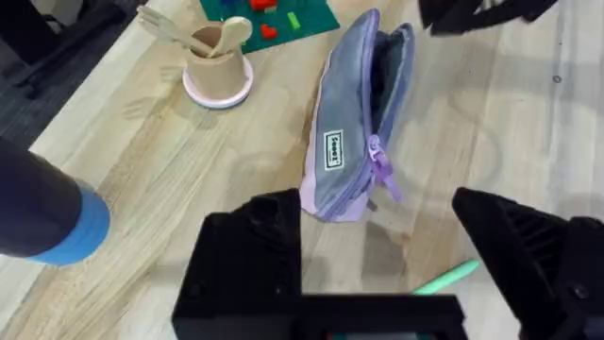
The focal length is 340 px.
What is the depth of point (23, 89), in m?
1.28
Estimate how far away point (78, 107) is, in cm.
38.2
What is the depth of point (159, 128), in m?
0.38
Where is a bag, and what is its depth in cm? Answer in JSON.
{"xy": [365, 78], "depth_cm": 31.0}
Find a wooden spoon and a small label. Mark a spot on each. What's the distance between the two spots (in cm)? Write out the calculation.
Wooden spoon: at (236, 34), depth ≈ 30.9 cm
Small label: at (332, 137), depth ≈ 32.9 cm
Difference in the image plane ≈ 12.7 cm
Depth difference = 32.9 − 30.9 = 2.0 cm
Total distance = √(difference in the image plane² + depth difference²) = √(12.7² + 2.0²) = 12.9 cm
